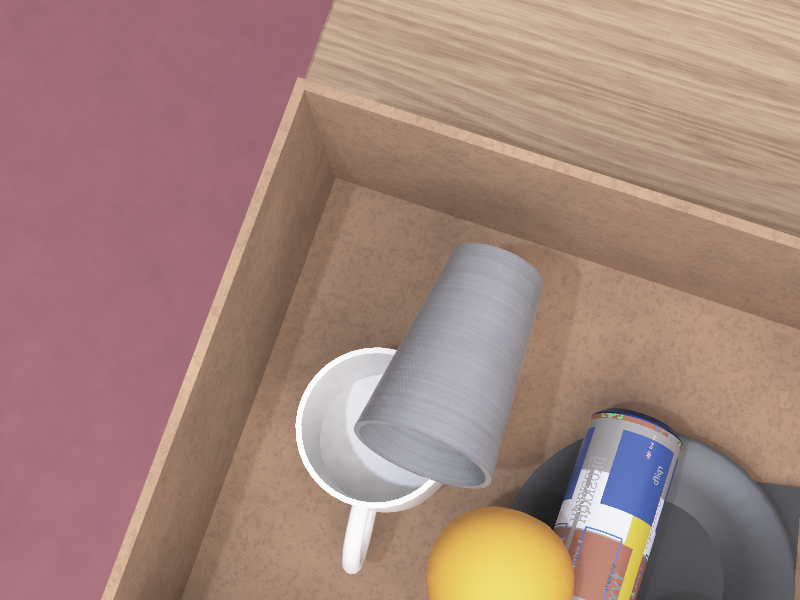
Compute the depth of the cup at (456, 370) in camera coordinates. Report lengths in millimeters. Spell it out. Answer: Six hundred sixty millimetres.
pixel (242, 264) further than 400 millimetres from cam Answer: Yes.
Which sits in front relative to the camera, pixel (103, 197) or pixel (557, 387)? Answer: Pixel (557, 387).
Please report the distance between the lens and pixel (734, 586). Report lengths in millimeters. Spell it out. Answer: Seven hundred seventy-three millimetres.
